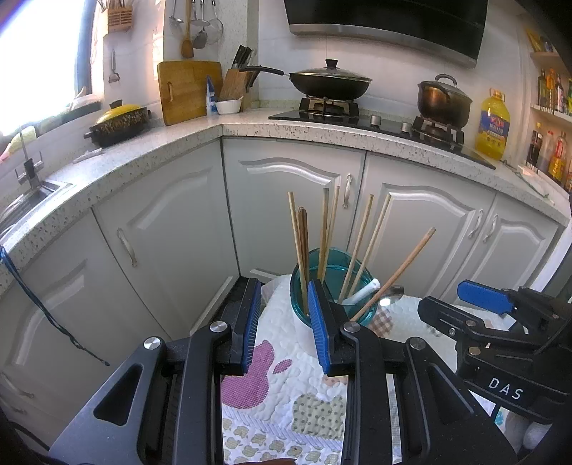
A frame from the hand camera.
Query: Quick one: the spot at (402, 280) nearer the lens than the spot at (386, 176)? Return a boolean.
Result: false
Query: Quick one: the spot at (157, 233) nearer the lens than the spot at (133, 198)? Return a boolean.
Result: false
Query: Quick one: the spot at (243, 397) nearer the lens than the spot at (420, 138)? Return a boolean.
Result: true
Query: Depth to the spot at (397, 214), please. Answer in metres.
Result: approximately 0.594 meters
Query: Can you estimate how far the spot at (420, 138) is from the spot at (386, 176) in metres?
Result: approximately 0.172 meters
